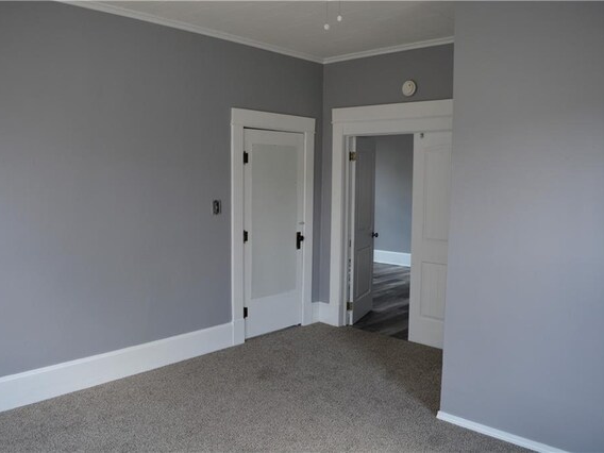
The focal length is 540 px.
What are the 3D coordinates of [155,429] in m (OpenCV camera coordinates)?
(-0.88, 1.22, 3.23)

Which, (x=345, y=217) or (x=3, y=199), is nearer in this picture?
(x=3, y=199)

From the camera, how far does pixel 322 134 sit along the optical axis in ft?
17.6

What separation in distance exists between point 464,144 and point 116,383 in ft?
9.47

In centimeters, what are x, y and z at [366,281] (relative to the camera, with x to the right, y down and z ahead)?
(69, 59, 582)

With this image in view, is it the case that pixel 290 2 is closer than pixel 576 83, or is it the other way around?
pixel 576 83

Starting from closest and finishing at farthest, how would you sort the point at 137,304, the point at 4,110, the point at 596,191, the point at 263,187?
the point at 596,191 < the point at 4,110 < the point at 137,304 < the point at 263,187

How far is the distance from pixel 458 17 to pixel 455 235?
4.16 ft

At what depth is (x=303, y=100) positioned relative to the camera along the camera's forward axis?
17.0 feet

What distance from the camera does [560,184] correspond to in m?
2.87

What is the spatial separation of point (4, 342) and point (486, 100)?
10.7 ft

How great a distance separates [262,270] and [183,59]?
197 cm

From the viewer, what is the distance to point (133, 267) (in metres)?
4.01

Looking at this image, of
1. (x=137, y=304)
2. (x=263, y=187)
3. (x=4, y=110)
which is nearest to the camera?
(x=4, y=110)

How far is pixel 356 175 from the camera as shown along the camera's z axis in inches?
211

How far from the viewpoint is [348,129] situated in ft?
16.9

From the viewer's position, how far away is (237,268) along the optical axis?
4.72m

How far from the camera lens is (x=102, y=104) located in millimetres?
3745

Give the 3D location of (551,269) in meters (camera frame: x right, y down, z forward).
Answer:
(1.34, 0.23, 2.93)

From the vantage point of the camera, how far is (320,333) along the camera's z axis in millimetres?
5147

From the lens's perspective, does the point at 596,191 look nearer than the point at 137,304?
Yes

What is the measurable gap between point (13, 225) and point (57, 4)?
1449mm

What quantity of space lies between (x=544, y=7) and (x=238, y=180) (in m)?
2.66
